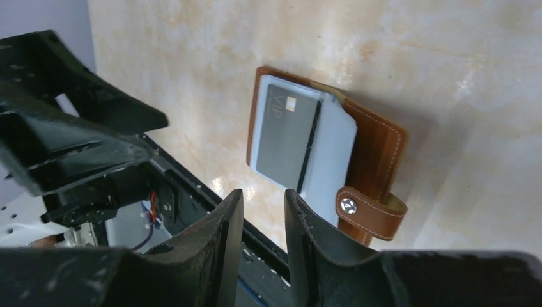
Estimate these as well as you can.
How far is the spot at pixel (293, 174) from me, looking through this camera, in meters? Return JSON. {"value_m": 0.241}
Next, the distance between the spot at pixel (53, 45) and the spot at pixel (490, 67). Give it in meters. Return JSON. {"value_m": 0.308}
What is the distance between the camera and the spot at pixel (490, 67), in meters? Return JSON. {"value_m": 0.143}
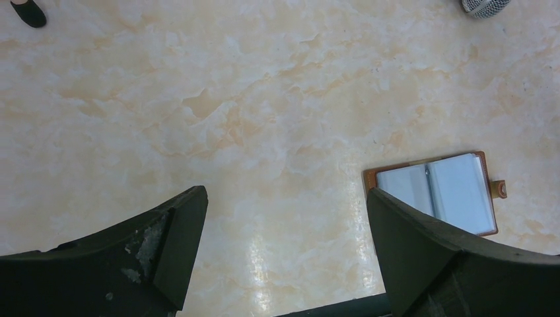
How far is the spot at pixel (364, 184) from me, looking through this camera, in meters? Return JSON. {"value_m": 0.335}
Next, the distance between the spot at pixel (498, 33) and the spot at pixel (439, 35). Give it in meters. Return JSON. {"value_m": 0.087}
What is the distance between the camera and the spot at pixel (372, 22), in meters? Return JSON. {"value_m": 0.349}
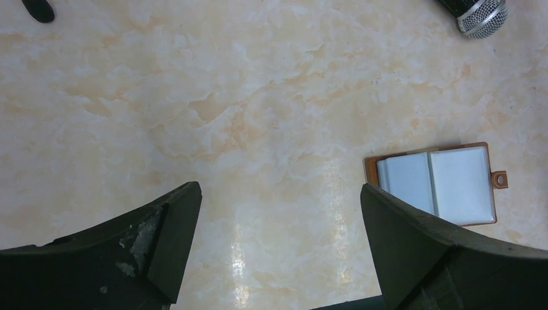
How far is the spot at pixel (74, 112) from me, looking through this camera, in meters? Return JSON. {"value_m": 0.286}
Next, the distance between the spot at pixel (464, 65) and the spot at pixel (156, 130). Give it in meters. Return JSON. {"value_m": 0.409}
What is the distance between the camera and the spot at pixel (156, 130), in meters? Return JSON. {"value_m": 0.300}
